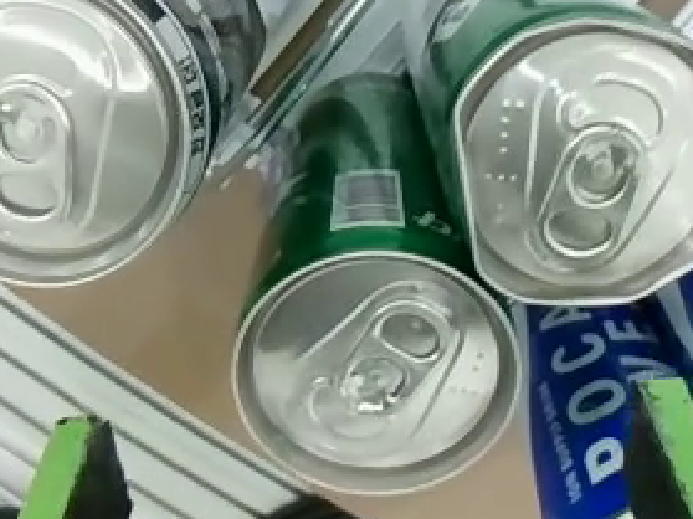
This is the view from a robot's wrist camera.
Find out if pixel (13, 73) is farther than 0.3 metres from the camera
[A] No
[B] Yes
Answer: [A]
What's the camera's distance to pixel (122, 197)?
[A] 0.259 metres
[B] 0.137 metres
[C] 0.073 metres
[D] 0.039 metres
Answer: [B]
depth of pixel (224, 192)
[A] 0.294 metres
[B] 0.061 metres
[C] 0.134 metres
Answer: [A]
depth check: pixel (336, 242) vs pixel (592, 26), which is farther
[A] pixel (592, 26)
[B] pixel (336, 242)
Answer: [B]
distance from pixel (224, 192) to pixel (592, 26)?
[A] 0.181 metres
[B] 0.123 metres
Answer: [A]
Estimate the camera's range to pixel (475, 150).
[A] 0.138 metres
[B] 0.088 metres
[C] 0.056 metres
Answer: [A]
